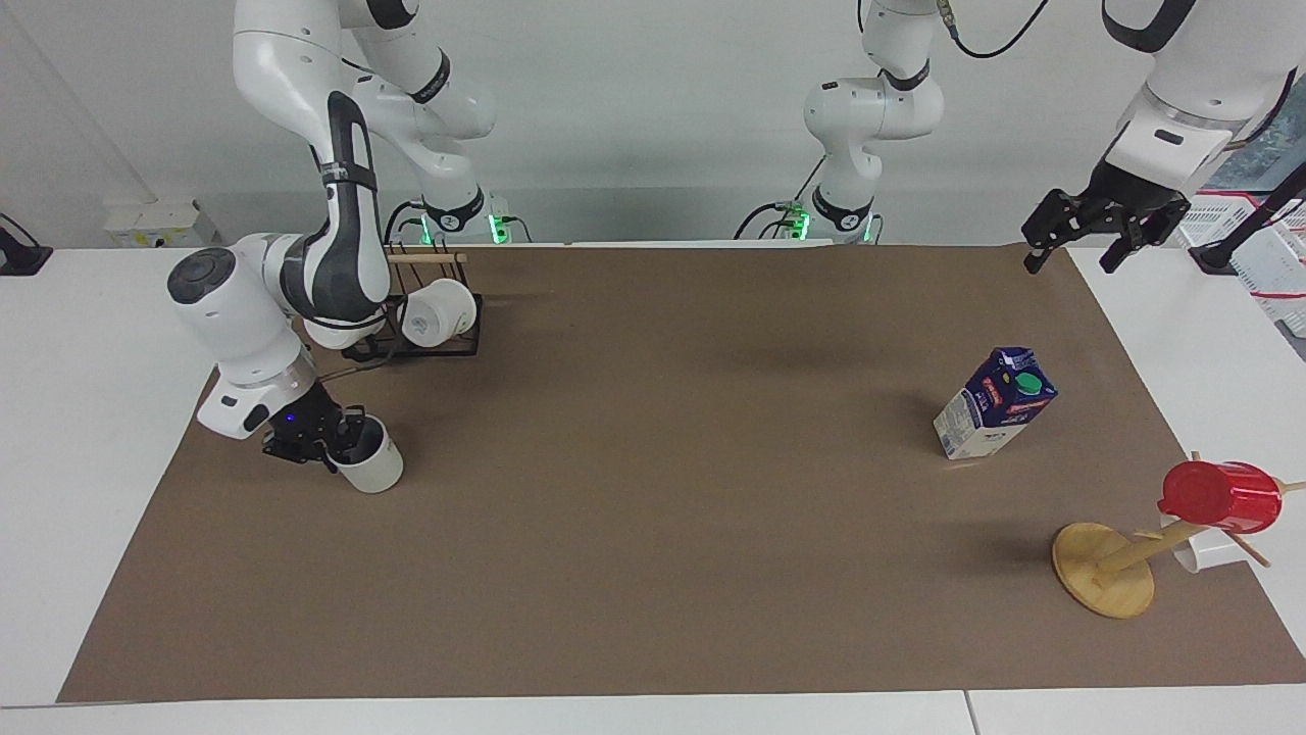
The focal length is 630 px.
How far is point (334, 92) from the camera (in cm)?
70.8
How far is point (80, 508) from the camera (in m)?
0.91
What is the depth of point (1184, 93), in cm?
53.0
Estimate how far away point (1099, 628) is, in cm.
84.1
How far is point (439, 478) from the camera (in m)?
0.95
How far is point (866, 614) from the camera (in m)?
0.84
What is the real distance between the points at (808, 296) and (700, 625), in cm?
63.4
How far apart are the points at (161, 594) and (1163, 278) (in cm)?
178.0
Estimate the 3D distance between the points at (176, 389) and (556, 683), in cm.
79.2
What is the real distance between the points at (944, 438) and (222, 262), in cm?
98.6
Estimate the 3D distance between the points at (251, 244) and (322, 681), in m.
0.54
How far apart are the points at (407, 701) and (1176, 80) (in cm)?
102.6
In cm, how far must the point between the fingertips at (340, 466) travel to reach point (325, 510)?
7.6
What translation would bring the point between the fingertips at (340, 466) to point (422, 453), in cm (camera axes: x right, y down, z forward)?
9.2, -0.8, 7.3
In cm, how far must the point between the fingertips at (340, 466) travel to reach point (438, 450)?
13.9
